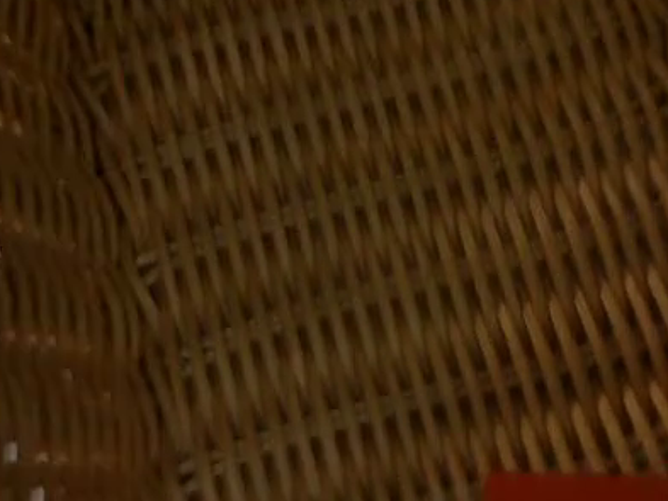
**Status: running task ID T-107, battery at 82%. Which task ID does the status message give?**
T-107

**Guess how far the woven basket floor near (345, 289) is from the lens.**
The woven basket floor near (345, 289) sits about 0.23 meters away.

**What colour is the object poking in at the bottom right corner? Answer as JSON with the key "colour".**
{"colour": "red"}

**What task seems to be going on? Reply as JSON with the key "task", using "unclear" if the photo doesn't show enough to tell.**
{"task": "unclear"}

**what is distance of the spot at (33, 221) to the camera**
It's 0.21 meters away.

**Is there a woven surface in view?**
Yes, a woven surface fills most of the view.

**Would you say the spot at (486, 299) sits under 0.094 meters away from the camera?**
nope

